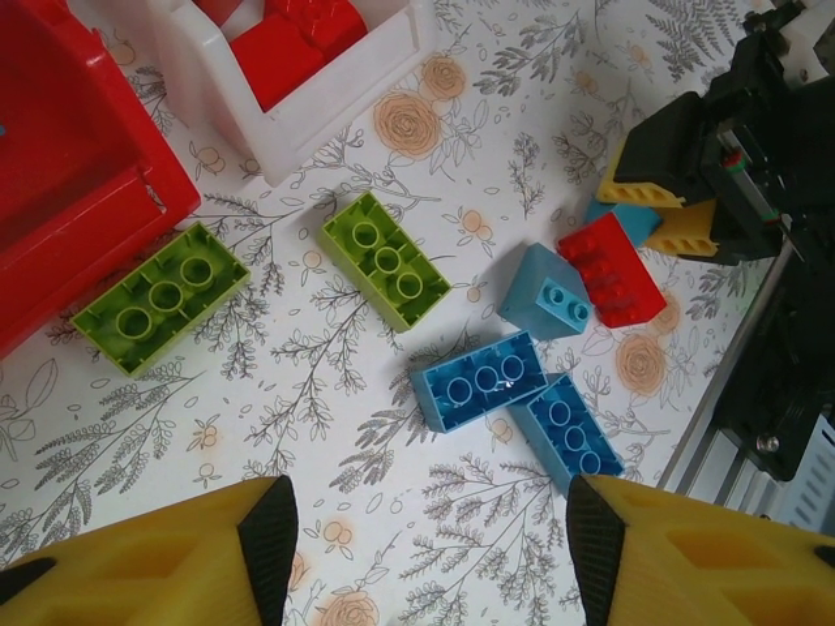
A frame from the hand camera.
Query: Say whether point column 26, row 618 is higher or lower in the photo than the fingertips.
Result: Point column 26, row 618 is lower in the photo.
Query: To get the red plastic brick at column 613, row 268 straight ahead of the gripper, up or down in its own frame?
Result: To aim directly at the red plastic brick at column 613, row 268, the end effector must shift, in its own frame, down.
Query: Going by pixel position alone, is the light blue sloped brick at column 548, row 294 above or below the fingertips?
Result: The light blue sloped brick at column 548, row 294 appears above the fingertips in the photo.
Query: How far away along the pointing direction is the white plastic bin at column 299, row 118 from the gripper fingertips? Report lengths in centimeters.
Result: About 16.6 centimeters, forward only.
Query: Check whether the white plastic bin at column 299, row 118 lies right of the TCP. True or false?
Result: False
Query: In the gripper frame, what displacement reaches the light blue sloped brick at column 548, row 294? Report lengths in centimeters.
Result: Shift 6.0 centimeters to the right, 2.8 centimeters down and 16.0 centimeters forward.
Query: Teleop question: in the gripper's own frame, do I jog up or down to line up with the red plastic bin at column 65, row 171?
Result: For pointing at the red plastic bin at column 65, row 171, the required vertical shift in the gripper frame is up.
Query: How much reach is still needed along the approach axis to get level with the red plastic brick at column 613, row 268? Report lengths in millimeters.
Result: It's 198 millimeters.
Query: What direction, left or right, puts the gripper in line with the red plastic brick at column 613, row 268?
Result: The answer is right.
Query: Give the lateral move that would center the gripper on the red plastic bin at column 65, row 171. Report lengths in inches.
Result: Roughly 6.2 inches to the left.
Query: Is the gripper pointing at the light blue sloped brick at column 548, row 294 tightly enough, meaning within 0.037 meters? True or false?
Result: False
